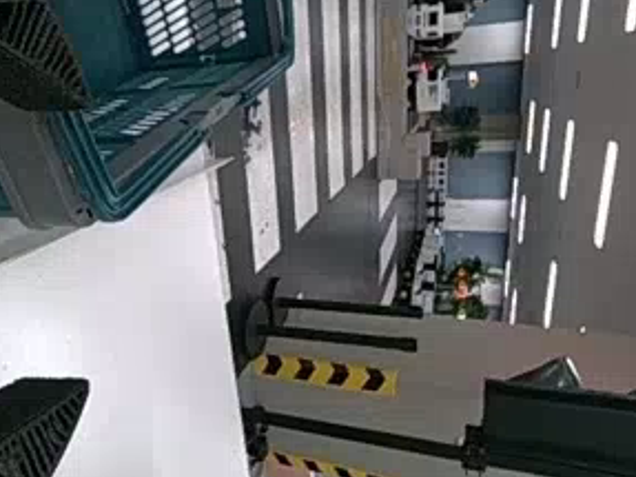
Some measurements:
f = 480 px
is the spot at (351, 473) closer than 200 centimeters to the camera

nope

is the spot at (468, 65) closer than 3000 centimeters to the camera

yep

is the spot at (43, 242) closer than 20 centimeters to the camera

nope

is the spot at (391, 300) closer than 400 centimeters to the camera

nope

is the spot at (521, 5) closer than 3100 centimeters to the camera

yep

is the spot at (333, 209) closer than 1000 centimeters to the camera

yep

